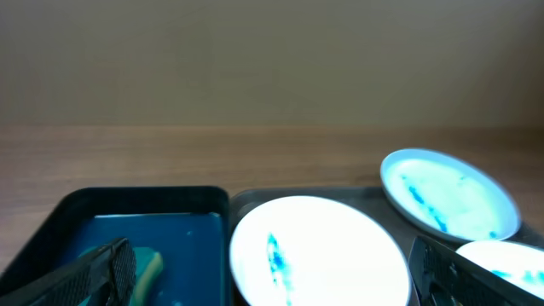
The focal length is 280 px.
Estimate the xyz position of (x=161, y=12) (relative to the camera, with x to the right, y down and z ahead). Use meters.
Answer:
(-0.194, -0.247, 0.484)

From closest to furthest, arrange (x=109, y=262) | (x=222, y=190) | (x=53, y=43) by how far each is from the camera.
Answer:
(x=109, y=262)
(x=222, y=190)
(x=53, y=43)

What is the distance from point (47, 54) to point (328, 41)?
1.708ft

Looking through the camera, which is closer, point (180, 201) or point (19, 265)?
point (19, 265)

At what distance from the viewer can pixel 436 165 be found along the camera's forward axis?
46.9 centimetres

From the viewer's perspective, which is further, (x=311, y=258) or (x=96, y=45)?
(x=96, y=45)

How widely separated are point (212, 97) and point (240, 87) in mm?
61

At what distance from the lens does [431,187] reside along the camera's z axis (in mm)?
429

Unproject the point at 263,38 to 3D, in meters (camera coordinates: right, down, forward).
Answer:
(-0.016, -0.222, 0.537)

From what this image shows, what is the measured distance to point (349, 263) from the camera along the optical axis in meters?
0.307

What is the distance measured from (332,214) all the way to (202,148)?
0.902 ft

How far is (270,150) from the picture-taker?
0.535 metres

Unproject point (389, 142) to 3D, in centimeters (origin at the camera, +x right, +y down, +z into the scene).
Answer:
(26.0, -2.3, 61.1)

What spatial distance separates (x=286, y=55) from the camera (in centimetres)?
56.3

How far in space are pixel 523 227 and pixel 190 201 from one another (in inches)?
17.79

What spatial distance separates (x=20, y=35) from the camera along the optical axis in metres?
0.465

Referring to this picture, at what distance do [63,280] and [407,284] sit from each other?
0.949 ft

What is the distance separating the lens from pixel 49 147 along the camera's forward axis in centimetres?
47.5

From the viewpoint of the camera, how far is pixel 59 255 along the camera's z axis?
0.285m

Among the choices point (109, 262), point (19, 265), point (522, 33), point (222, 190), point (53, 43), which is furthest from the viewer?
point (522, 33)

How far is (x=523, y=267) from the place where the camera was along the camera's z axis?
31.5 cm

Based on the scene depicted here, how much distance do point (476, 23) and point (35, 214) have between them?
861mm

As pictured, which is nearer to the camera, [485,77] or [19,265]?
[19,265]
